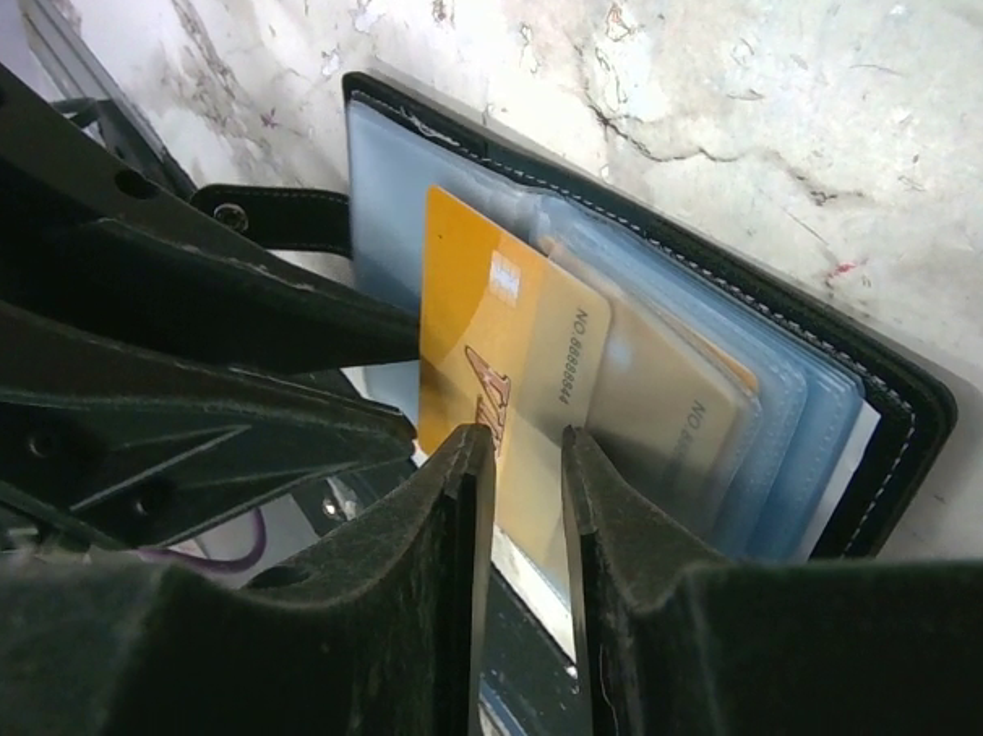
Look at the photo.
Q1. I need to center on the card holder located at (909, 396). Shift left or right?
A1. right

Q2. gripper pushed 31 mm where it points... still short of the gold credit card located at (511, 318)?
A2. no

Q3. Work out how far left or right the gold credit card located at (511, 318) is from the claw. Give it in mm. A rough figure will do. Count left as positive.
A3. +3

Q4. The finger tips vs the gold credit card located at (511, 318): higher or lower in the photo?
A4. lower

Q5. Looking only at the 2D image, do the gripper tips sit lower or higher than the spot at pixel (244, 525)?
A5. higher

